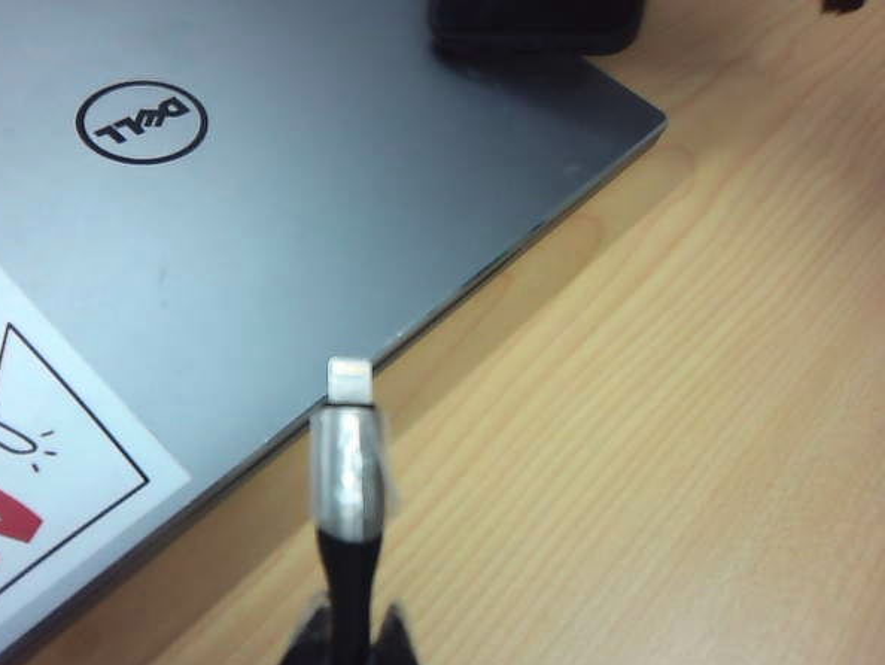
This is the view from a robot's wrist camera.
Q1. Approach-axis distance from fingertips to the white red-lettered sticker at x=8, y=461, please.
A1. 6.1cm.

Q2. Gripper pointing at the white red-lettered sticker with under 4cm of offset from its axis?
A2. No.

